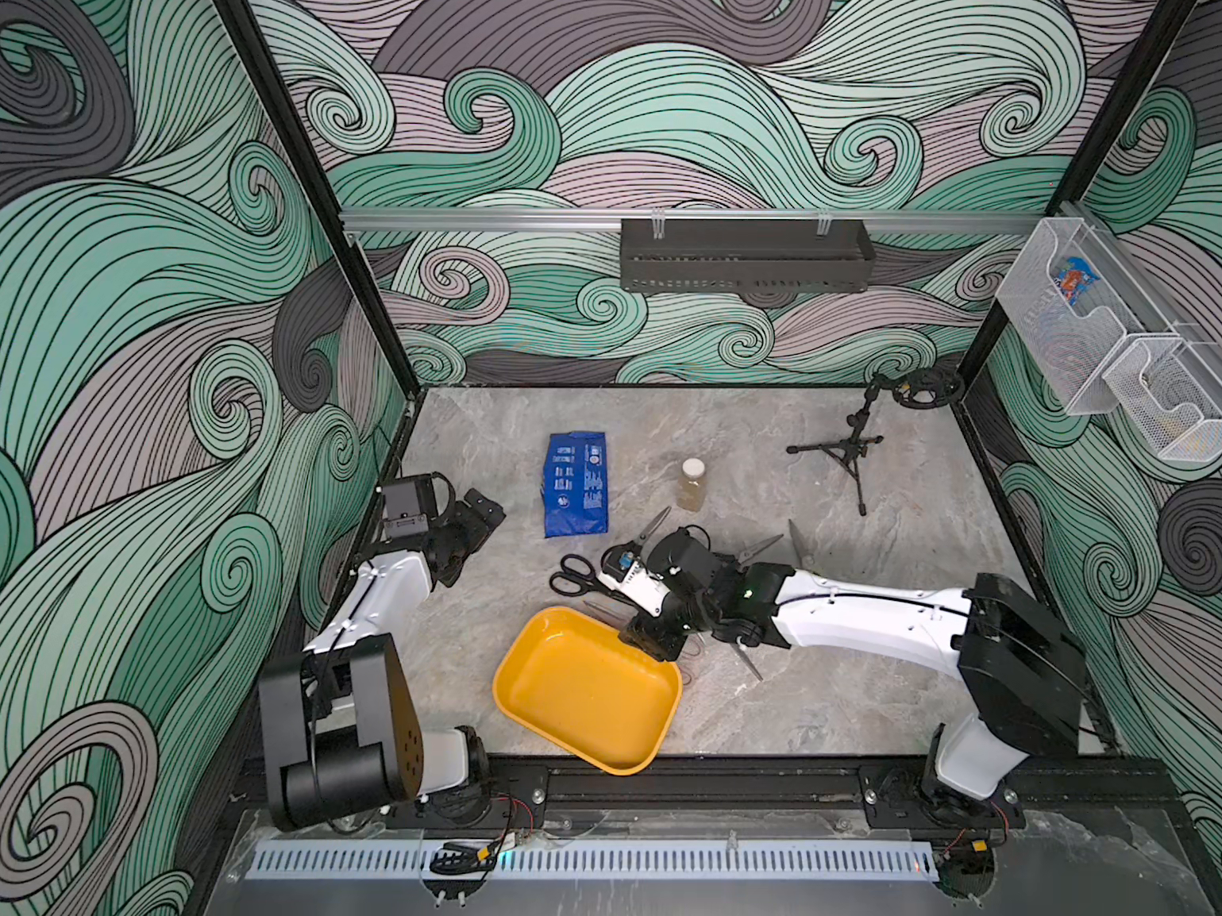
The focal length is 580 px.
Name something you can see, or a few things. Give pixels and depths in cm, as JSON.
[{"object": "black mini tripod stand", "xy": [931, 389], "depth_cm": 84.3}]
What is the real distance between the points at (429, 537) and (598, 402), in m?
0.588
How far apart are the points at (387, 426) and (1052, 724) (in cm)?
117.2
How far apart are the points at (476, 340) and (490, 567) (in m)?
0.475
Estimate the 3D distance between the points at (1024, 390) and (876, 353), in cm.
28.1
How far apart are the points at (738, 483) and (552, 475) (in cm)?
34.4
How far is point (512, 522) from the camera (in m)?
1.031
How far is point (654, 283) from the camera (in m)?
1.058
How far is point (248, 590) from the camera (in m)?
0.791
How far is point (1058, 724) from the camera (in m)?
0.433
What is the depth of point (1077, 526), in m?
0.938
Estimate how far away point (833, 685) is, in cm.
84.5
